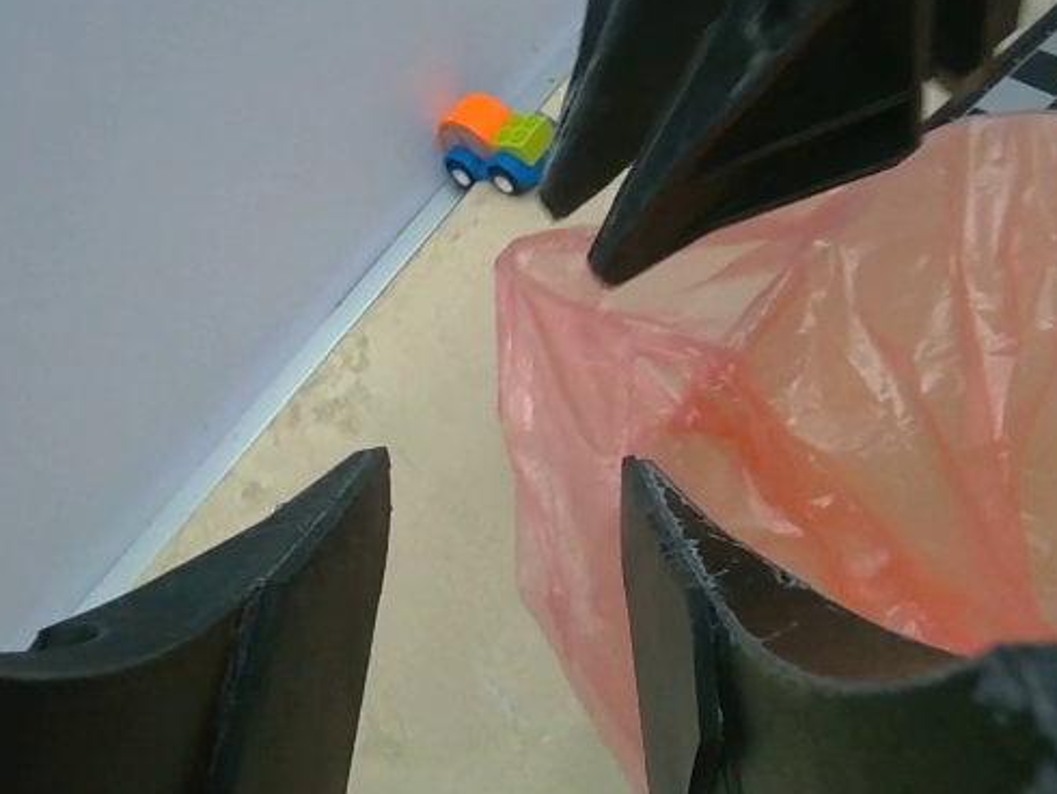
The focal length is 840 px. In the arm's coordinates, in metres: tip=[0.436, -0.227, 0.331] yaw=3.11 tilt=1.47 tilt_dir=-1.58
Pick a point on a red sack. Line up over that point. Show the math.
Red sack: at (935, 380)
Spot straight below the gripper: (680, 764)
Offset right in the picture ~ 0.097 m
Offset up in the picture ~ 0.054 m
Picture right, in the arm's axes = (cos(yaw), sin(yaw)) = (cos(3.11), sin(3.11)) = (-1.000, 0.032)
Picture up, in the arm's axes = (-sin(yaw), cos(yaw)) = (-0.032, -1.000)
Move = offset right * picture right + offset up * picture up = 0.097 * (-1.000, 0.032) + 0.054 * (-0.032, -1.000) = (-0.099, -0.051) m
Target = tip + move = (0.436, -0.227) + (-0.099, -0.051) = (0.337, -0.278) m
Length of the move = sqrt((-0.099)**2 + (-0.051)**2) = 0.111 m
Lined up before moving (within 0.02 m)? 0.111 >= 0.02, so no
